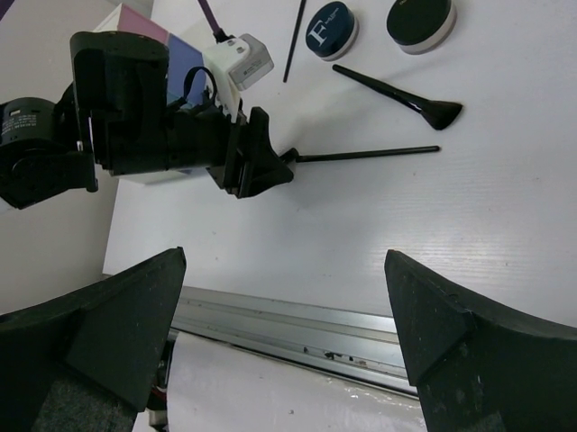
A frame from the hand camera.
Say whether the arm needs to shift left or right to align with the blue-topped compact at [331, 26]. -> The lateral correction needed for the blue-topped compact at [331, 26] is to the right.
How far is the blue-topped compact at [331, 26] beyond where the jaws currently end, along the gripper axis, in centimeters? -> Looking down the gripper's axis, the fingertips are behind the blue-topped compact at [331, 26] by 35.9 cm.
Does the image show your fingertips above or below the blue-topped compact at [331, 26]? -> In the image, the fingertips are below the blue-topped compact at [331, 26].
